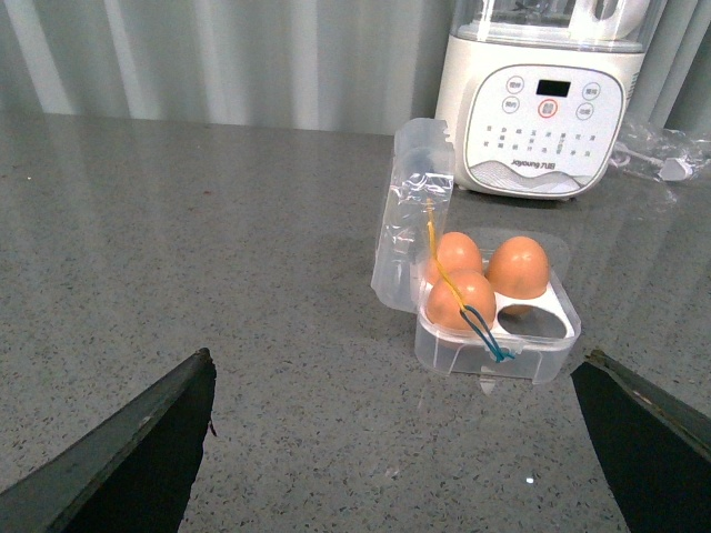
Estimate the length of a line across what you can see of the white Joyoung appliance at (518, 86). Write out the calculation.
True size: about 19.8 cm
Edges: (442, 74), (626, 105)
Size in the image = sqrt((626 - 442)^2 + (105 - 74)^2) = 187 px
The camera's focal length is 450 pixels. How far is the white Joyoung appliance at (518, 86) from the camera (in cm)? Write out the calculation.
Distance from the camera = focal length * true size / size in the image = 450 * 19.8 / 187 = 47.6 cm
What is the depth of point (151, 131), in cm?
71.8
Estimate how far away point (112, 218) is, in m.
0.452
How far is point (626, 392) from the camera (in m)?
0.084
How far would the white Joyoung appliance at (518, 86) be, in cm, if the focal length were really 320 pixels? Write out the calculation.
Distance from the camera = focal length * true size / size in the image = 320 * 19.8 / 187 = 33.9 cm
